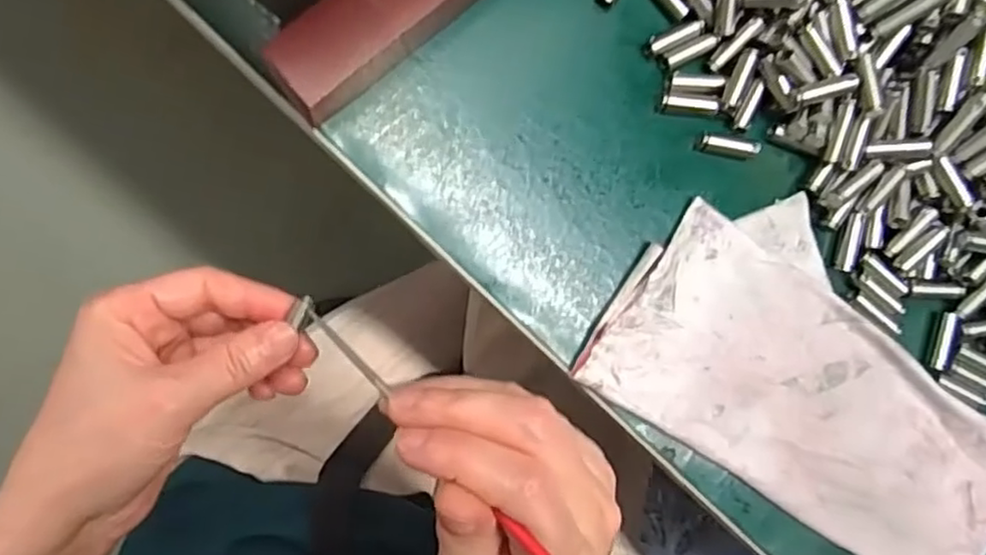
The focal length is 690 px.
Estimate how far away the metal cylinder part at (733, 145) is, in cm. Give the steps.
Edge pixels: (698, 141), (759, 152)
Real size: about 2.5 cm
Size in the image = sqrt((759 - 698)^2 + (152 - 141)^2) = 62 px
Depth = focal length * real size / size in the image = 690 * 2.5 / 62 = 27.8 cm
